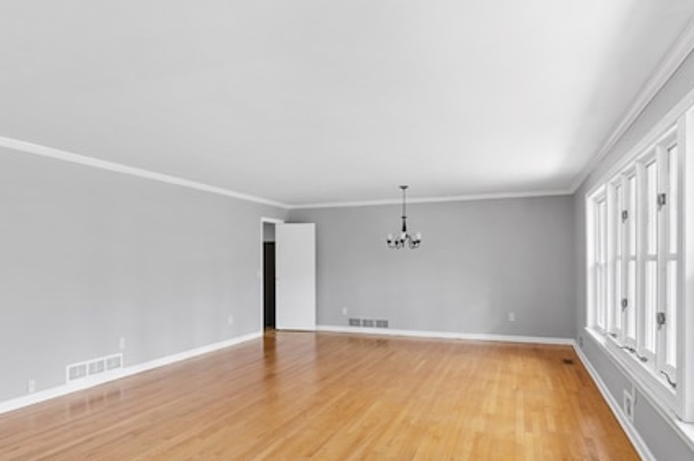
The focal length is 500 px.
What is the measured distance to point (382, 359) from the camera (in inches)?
276

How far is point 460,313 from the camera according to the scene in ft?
29.6

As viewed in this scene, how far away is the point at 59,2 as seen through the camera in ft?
6.69

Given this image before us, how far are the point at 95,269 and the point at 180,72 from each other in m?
3.25

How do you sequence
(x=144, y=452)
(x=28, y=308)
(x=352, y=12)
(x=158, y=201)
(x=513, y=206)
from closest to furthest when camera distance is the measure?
(x=352, y=12) → (x=144, y=452) → (x=28, y=308) → (x=158, y=201) → (x=513, y=206)

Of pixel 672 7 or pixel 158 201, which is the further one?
pixel 158 201

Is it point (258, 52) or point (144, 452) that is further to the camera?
point (144, 452)

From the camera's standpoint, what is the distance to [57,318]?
470cm

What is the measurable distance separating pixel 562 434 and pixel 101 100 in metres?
4.31

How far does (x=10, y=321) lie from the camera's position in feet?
13.8

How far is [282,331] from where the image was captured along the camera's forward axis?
9.41m

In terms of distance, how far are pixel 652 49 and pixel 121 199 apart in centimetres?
511

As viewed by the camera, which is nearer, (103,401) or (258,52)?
(258,52)

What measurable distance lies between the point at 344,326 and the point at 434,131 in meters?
5.83

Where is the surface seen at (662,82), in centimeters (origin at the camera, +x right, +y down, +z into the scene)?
(186, -88, 331)

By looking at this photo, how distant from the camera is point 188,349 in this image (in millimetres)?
6723

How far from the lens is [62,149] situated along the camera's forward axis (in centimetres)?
468

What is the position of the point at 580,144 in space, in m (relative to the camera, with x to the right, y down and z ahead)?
(2.22, -0.82, 5.21)

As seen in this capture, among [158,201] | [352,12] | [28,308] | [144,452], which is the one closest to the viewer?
[352,12]

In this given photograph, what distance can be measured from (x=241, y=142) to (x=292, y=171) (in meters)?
1.63

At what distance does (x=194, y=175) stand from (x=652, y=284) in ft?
16.2

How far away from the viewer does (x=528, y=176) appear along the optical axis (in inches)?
283

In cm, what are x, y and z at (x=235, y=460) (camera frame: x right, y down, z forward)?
(-78, 159, 329)
